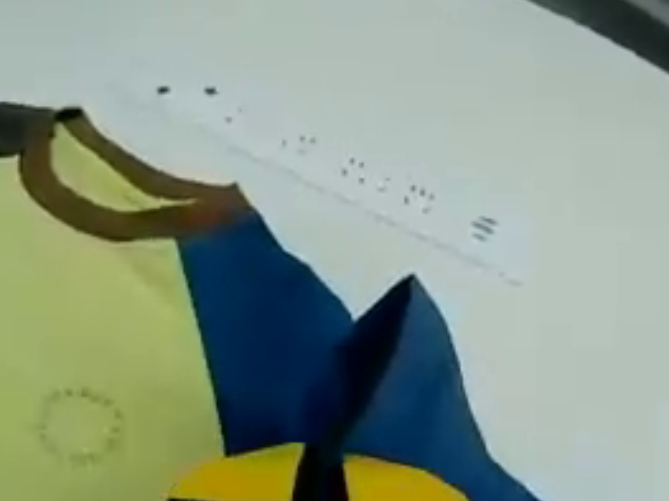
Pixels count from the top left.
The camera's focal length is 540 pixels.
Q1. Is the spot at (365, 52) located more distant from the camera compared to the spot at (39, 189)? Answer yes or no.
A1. yes

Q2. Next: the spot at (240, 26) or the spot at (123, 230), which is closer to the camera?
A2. the spot at (123, 230)

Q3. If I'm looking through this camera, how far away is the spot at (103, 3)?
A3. ~416 mm

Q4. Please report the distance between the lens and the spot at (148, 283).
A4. ~234 mm

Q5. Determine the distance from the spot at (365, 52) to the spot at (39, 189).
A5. ~310 mm

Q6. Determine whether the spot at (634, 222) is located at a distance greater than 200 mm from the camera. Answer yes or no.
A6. yes

